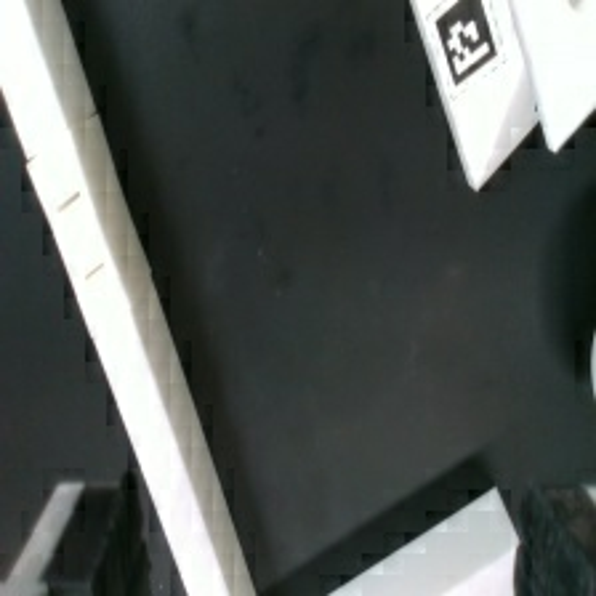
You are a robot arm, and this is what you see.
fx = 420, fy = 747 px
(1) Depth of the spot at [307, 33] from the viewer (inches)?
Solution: 7.9 in
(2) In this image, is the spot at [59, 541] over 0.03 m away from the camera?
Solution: yes
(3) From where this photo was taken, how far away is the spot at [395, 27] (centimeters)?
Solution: 20.1 cm
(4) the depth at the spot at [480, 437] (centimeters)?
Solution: 24.8 cm
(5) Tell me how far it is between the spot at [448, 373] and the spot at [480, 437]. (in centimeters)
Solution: 3.2 cm
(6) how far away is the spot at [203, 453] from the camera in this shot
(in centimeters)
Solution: 22.5 cm
